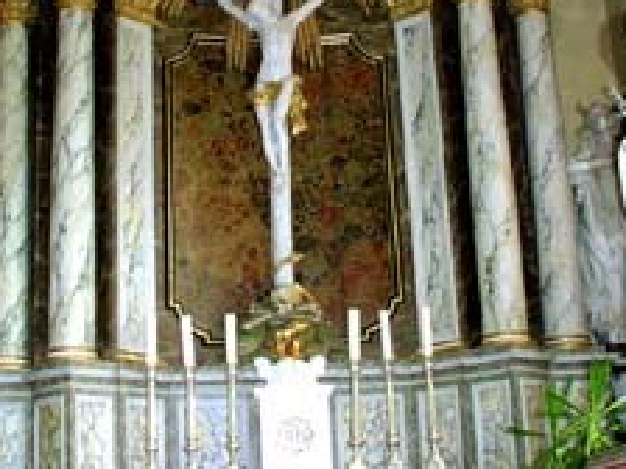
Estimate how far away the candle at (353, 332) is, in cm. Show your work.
Edge pixels: (353, 307), (353, 363)
True span ≈ 28.9 cm
Span in pixels = 363 − 307 = 56 px
Focal length ≈ 1480 px
Distance from the camera = focal length × true span / span in pixels = 1480 × 28.9 / 56 = 763.8 cm
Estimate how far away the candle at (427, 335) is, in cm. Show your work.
Edge pixels: (425, 304), (427, 359)
True span ≈ 28.4 cm
Span in pixels = √((427 − 425)² + (359 − 304)²) = 55 px
Distance from the camera = focal length × true span / span in pixels = 1480 × 28.4 / 55 = 764.2 cm
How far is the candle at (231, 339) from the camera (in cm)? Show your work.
Edge pixels: (230, 312), (231, 367)
True span ≈ 28.3 cm
Span in pixels = √((231 − 230)² + (367 − 312)²) = 55 px
Distance from the camera = focal length × true span / span in pixels = 1480 × 28.3 / 55 = 761.5 cm
